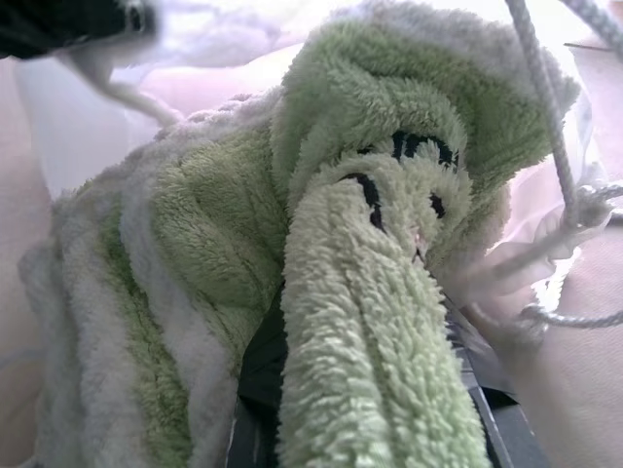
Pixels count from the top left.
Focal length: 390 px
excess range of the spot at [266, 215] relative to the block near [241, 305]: Can't see any block.
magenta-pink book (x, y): Magenta-pink book not found.
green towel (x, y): [320, 243]
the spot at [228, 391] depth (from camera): 7.3 cm.
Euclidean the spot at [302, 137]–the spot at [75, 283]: 6.5 cm.
